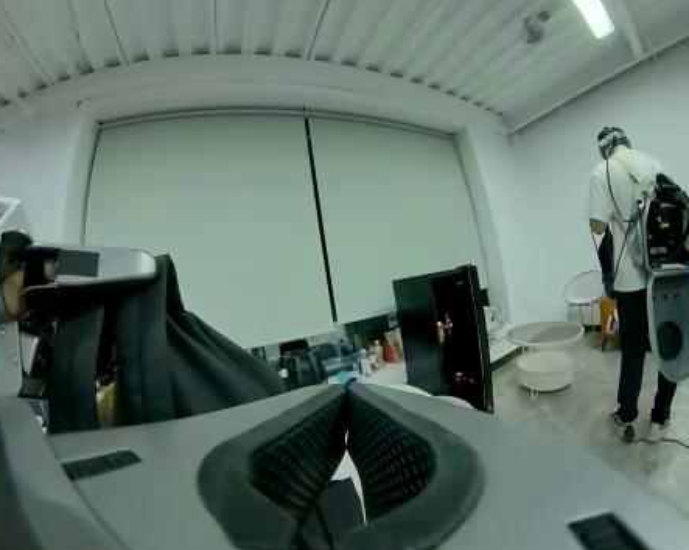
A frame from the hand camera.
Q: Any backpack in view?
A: Yes.
